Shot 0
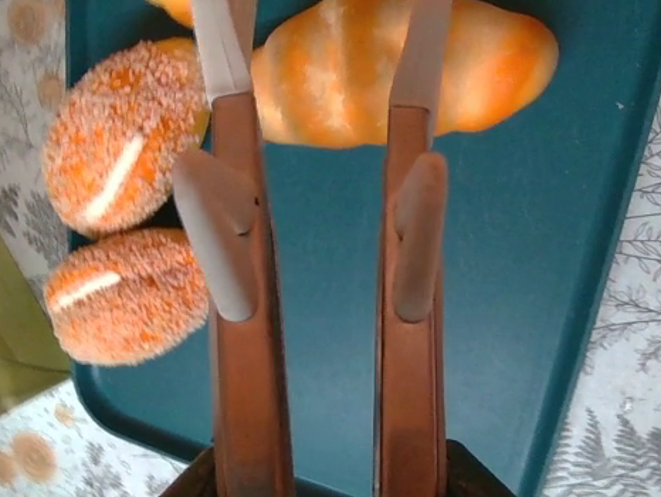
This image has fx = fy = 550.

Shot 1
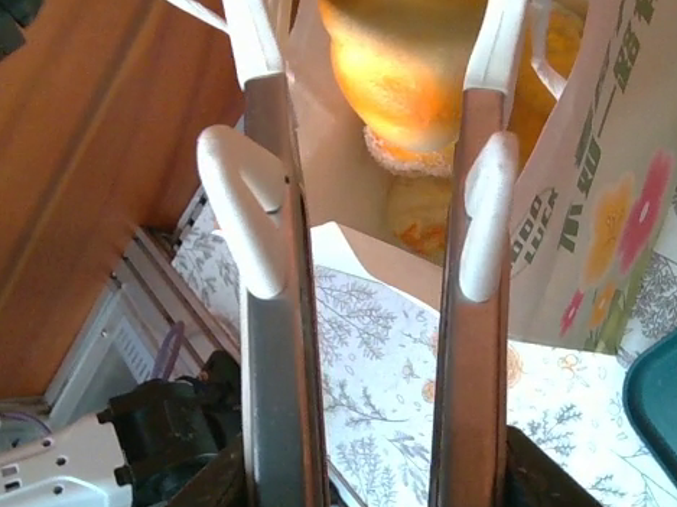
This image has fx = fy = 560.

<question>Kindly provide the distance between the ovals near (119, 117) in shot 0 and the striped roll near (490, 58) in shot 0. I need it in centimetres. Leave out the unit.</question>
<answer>14.9</answer>
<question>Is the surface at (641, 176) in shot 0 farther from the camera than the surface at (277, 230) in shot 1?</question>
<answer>yes</answer>
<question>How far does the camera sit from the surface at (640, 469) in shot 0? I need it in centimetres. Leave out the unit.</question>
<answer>23.8</answer>
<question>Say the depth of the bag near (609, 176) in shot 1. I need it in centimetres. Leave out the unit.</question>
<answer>22.6</answer>
